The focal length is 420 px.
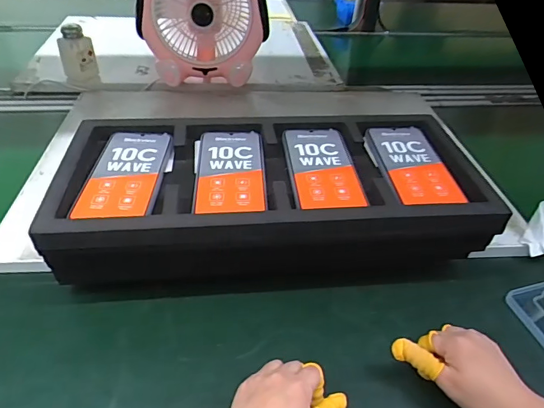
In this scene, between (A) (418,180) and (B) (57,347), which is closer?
(B) (57,347)

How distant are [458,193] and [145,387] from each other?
0.39 meters

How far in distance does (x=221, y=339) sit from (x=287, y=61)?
72.1cm

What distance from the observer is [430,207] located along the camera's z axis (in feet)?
1.49

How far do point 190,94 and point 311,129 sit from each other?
1.263ft

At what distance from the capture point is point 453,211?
0.45 meters

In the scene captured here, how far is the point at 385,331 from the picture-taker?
46.6 cm

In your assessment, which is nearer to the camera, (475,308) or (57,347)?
(57,347)

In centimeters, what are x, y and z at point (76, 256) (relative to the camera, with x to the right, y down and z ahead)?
(-20.8, 5.6, 45.1)

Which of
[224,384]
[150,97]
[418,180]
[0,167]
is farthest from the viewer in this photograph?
[150,97]

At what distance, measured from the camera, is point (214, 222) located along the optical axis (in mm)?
421

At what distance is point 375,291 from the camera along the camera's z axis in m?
0.51

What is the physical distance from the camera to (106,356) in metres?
0.43

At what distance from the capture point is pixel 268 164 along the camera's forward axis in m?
0.52

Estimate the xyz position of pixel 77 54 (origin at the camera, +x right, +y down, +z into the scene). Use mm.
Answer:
(-389, -299, 844)

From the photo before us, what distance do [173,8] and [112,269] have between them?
61.5cm

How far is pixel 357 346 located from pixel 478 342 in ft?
0.39

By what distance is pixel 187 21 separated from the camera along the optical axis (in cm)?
86.6

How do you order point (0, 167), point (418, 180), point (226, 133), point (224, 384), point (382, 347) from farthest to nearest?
point (0, 167) > point (226, 133) > point (418, 180) > point (382, 347) > point (224, 384)

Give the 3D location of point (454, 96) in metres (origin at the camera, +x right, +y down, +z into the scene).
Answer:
(0.394, -0.232, 0.915)

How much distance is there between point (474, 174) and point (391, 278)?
0.509 feet

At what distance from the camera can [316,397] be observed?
384mm

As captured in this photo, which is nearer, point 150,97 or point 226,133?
point 226,133
